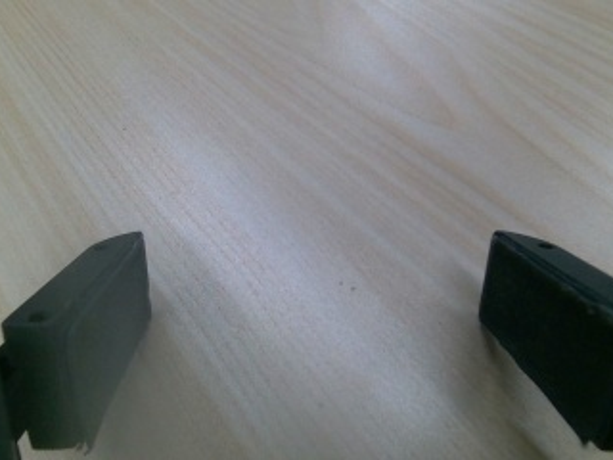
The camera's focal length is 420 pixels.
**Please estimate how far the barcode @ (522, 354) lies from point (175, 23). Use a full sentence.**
There isn't a barcode in this view.

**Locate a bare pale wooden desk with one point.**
(301, 114)

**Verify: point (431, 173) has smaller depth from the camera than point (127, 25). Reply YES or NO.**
YES

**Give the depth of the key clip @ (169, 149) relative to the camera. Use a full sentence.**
The camera can't see the key clip from here.

